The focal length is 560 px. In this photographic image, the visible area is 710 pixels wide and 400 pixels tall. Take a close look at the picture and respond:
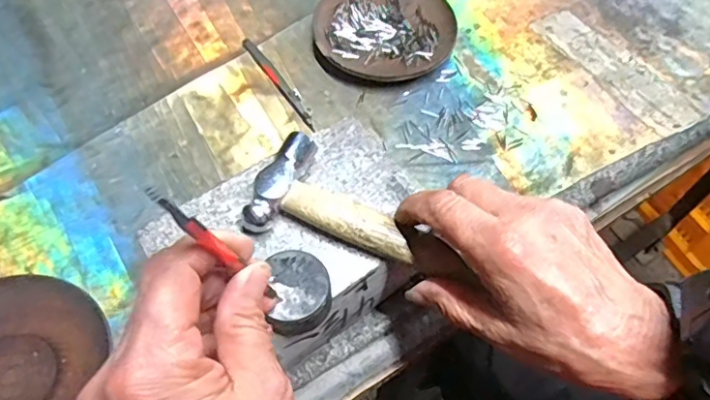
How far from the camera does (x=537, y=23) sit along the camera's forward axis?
0.48 m

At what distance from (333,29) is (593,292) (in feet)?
1.05

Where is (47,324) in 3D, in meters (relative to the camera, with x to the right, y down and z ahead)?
(-0.180, 0.074, 0.334)

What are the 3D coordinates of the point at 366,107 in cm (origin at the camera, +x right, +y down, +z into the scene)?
(0.9, -7.1, 43.2)

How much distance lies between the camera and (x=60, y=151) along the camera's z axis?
0.40 meters

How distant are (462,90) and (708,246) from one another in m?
0.71

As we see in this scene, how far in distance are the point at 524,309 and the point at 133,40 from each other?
15.38 inches

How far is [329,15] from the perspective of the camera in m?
0.47

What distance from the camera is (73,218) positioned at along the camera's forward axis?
0.37m

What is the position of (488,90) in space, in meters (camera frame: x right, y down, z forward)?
(0.107, -0.087, 0.444)

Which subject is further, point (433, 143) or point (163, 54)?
point (163, 54)

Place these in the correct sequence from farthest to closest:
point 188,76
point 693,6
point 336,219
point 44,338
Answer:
point 693,6
point 188,76
point 44,338
point 336,219

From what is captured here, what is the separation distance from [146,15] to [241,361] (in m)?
0.38

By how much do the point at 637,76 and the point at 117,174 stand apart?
410 mm

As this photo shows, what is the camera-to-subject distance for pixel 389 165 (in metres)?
0.33

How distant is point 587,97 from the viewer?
17.31 inches

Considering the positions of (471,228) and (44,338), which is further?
(44,338)

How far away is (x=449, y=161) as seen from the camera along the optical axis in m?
0.41

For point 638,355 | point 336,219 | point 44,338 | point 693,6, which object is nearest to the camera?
point 638,355

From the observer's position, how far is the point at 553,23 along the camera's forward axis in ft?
1.58

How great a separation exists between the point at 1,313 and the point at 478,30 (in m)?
0.40

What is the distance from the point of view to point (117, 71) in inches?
17.74

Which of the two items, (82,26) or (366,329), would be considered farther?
(82,26)
